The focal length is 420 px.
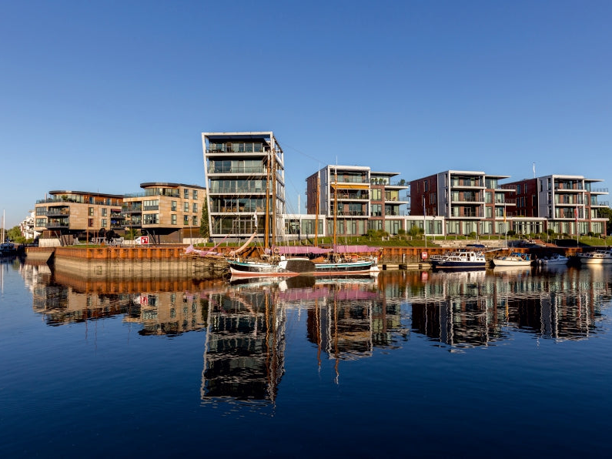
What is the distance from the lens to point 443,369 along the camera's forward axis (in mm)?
20472

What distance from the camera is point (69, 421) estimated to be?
593 inches

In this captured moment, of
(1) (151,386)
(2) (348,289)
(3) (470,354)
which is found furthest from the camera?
(2) (348,289)

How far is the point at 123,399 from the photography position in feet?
55.8

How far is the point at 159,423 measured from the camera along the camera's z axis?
48.5 feet

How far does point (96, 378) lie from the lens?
19659mm

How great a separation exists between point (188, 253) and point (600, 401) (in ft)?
205

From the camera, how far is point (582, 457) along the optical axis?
40.7 feet

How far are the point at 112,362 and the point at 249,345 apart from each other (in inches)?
297

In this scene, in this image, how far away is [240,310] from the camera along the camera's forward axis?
37.0 metres

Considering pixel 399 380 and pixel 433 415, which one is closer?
pixel 433 415

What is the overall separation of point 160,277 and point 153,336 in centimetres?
4447

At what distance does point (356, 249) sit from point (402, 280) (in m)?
15.4

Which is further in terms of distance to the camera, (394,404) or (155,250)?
(155,250)

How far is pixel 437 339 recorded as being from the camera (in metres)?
26.6

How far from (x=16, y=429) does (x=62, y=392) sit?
3.39m

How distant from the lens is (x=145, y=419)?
15.2 meters

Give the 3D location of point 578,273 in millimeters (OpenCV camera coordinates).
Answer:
(47483, 7643, 72389)

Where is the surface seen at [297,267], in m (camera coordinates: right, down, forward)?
(-1.39, 6.29, 68.00)

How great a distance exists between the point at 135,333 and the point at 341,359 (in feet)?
51.4

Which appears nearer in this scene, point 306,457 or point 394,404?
point 306,457

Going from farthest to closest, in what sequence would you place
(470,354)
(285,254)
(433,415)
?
(285,254)
(470,354)
(433,415)

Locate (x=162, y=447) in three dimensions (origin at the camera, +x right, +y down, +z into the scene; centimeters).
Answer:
(-453, 691, 1315)
